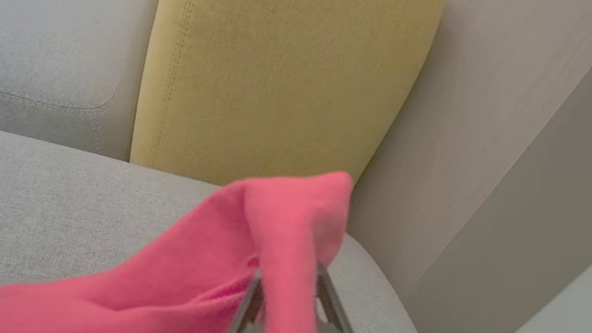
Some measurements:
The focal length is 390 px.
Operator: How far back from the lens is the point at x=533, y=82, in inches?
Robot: That's 15.7 inches.
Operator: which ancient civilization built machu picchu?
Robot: machu picchu was built by the inca.
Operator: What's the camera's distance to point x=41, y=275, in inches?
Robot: Depth: 8.5 inches.
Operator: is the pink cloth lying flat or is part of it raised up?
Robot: part of it is raised up and draped over near the gripper.
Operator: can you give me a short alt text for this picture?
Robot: a pink cloth held up in front of a grey seat with yellow and grey backrests.
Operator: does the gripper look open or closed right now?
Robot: closed on the pink cloth
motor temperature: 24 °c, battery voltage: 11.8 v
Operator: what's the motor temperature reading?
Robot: the motor temperature is 24 °c.
